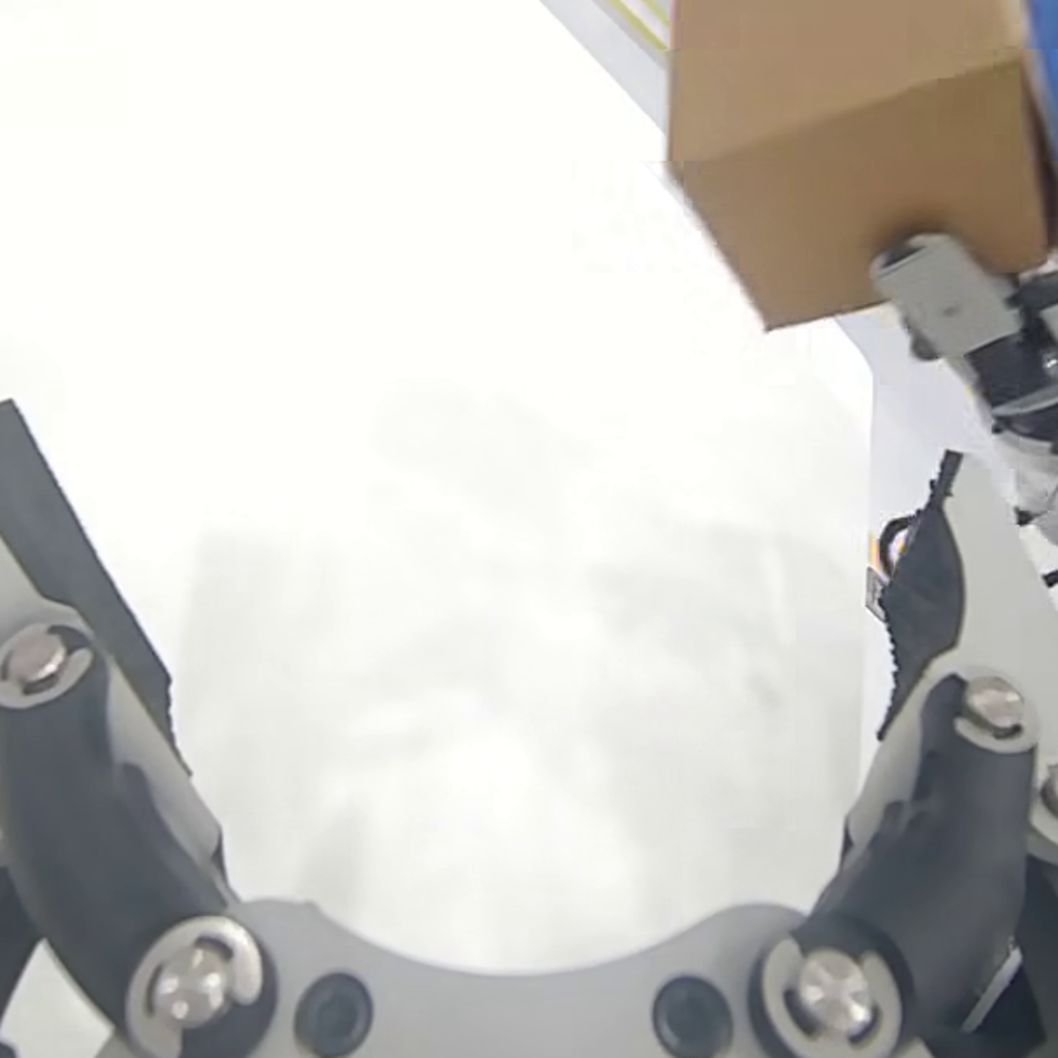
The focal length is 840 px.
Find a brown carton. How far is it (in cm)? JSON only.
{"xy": [856, 69], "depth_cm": 19.5}
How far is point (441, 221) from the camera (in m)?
0.471
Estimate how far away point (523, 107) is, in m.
0.620
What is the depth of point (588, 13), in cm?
272.8
